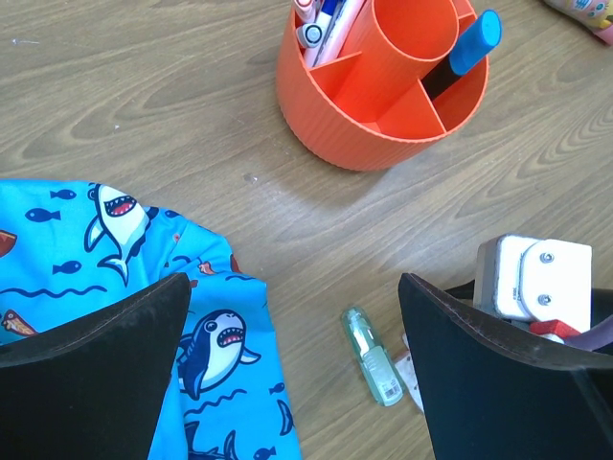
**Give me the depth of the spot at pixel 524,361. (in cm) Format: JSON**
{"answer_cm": 6.5}

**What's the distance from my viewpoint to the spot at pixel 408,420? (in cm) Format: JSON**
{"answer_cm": 32.2}

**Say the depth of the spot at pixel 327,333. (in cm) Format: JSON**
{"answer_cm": 31.3}

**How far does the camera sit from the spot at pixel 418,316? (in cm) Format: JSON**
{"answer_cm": 12.7}

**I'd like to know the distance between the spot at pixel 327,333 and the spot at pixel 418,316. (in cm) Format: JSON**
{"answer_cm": 19.5}

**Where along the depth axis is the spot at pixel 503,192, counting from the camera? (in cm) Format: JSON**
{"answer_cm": 38.2}

